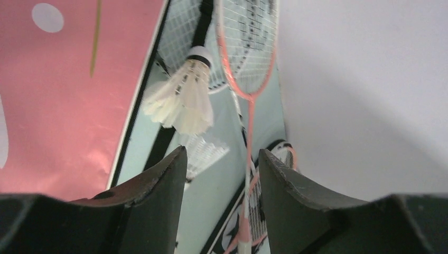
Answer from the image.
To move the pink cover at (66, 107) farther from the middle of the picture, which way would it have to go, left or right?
left
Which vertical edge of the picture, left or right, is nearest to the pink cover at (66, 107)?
left
